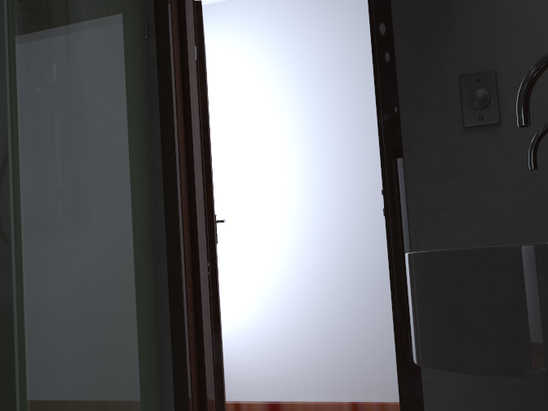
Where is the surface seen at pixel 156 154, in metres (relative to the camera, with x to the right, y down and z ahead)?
(-0.43, -0.18, 2.60)

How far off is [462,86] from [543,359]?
1.46 metres

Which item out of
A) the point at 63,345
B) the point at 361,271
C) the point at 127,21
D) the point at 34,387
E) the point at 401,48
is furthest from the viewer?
the point at 361,271

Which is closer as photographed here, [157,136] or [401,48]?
[401,48]

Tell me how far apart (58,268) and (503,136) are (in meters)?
1.37

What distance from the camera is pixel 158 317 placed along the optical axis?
8.35 feet

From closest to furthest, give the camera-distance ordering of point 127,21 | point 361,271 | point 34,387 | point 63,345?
point 34,387 < point 63,345 < point 127,21 < point 361,271

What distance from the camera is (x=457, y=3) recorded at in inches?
88.4

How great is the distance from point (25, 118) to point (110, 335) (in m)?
0.73

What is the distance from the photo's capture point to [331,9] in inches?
160

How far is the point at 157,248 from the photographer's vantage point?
2.58m

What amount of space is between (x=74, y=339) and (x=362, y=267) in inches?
83.3

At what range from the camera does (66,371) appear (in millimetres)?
2047

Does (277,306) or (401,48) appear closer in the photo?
(401,48)

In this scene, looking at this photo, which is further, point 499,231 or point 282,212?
point 282,212

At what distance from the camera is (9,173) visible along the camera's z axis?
6.23 ft

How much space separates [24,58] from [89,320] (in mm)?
785

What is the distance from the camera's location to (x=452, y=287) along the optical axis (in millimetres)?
967

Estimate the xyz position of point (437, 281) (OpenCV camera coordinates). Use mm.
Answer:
(224, 104, 992)

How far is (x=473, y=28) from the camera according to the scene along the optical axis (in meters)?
2.23

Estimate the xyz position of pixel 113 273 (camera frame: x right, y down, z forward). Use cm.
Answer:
(-52, 22, 231)

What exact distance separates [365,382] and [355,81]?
1.64m

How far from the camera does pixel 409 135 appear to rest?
2277 millimetres
